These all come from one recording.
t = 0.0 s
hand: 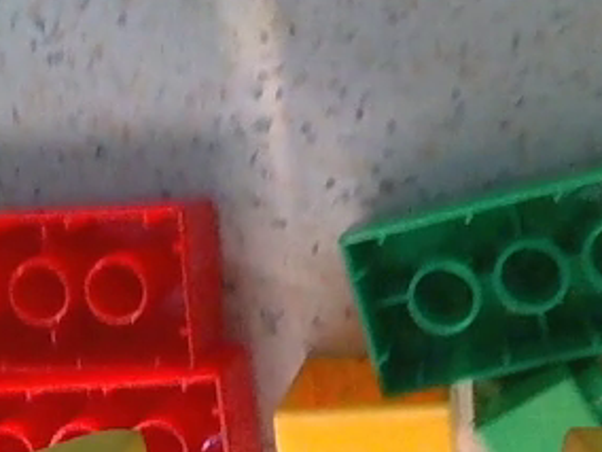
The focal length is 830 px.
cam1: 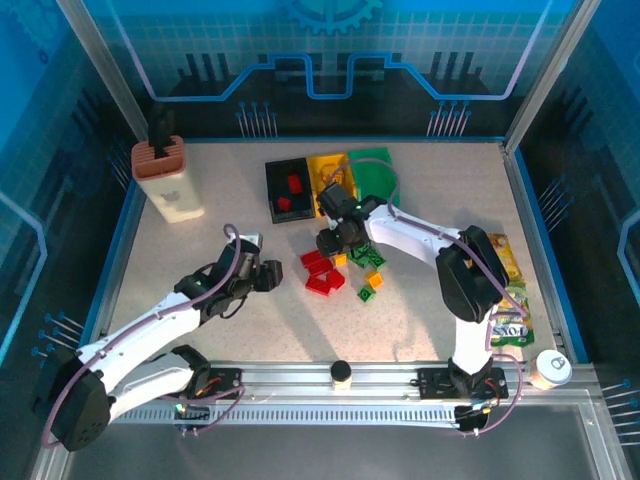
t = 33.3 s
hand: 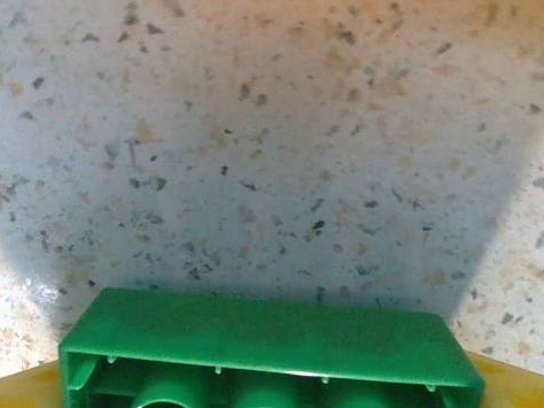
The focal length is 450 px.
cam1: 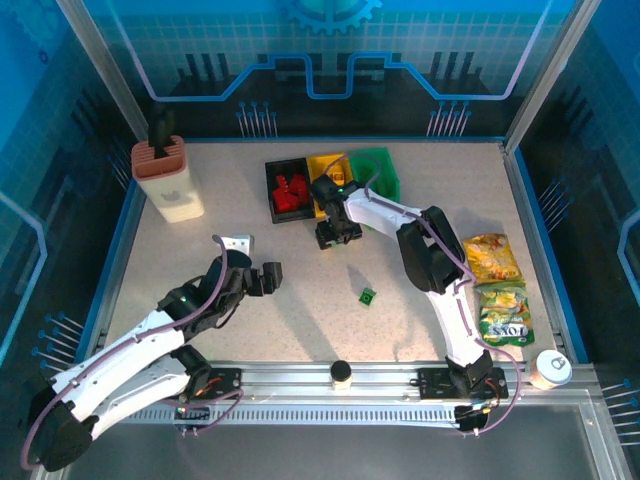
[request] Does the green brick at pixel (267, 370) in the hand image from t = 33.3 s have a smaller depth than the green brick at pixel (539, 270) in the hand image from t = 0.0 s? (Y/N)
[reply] Y
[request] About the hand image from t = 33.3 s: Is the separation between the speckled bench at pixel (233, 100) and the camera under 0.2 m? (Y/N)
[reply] Y
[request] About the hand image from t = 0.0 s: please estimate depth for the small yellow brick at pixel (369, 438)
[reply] 0.148 m
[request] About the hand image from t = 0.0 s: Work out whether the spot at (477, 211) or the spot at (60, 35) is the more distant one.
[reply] the spot at (60, 35)
